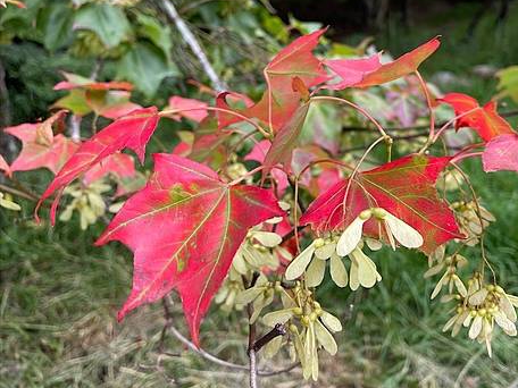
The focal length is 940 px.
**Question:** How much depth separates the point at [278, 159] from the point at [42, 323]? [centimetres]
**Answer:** 52.6

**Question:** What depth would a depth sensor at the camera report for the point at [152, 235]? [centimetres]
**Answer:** 39.4

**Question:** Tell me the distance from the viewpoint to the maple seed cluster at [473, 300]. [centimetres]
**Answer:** 43.0

